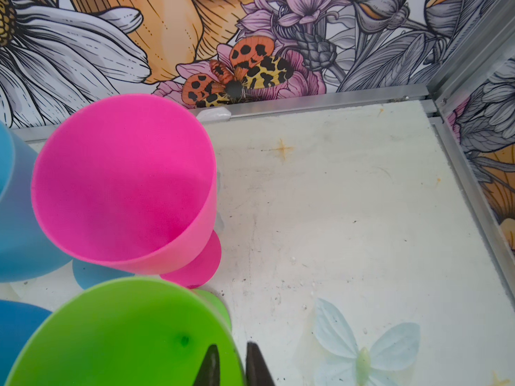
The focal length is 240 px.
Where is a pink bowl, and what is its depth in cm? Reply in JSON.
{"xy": [88, 188], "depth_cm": 13.4}
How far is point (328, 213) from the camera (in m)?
0.28
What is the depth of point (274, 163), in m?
0.30
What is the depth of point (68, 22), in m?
0.24
